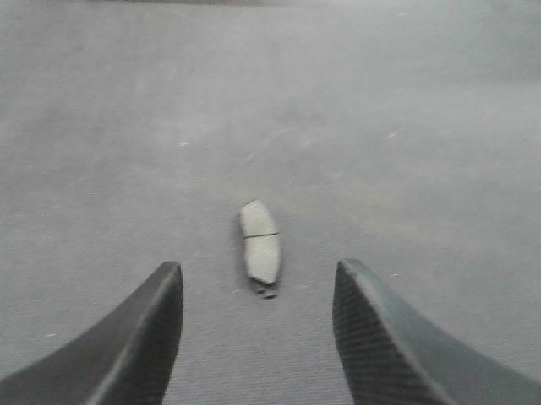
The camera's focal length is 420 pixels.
Input: How far back from the lens is the surface at 535,125, in centimetres? Number only.
Output: 60.5
Input: Check which of the surface at 284,20 and the surface at 31,198 is farther from the camera.
Output: surface at 284,20
Input: Which is at less depth: the surface at 314,62 or the surface at 299,359?
Output: surface at 299,359
Input: Give me the direct distance from the surface at 31,198 to the surface at 495,58. Answer in centimetres. Number only.
Output: 76.5
Input: Distance of the surface at 429,41 from the lens, in centimetres? Number only.
Output: 78.2
